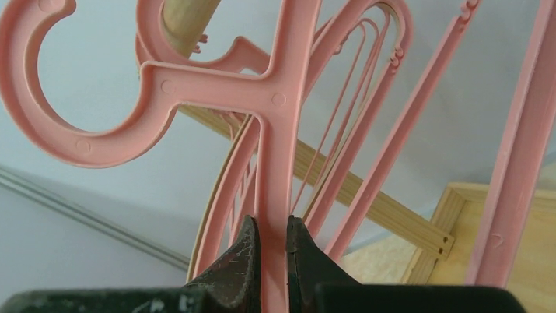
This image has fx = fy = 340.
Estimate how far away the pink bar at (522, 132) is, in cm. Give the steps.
Physical size ≈ 1.8 cm
Opposite edges: (506, 127), (547, 140)
Apparent size = √((547 - 506)² + (140 - 127)²) = 43 px
Distance = focal length · physical size / apparent size = 340 · 1.8 / 43 = 14.2 cm
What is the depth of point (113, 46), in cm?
57.0
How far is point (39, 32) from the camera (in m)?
0.13
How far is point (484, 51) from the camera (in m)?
0.49
